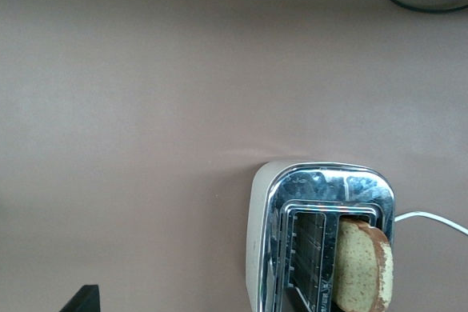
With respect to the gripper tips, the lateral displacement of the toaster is 111 millimeters right.
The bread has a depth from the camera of 337 millimeters.
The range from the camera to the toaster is 353 millimeters.
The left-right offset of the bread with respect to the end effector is 177 millimeters right.
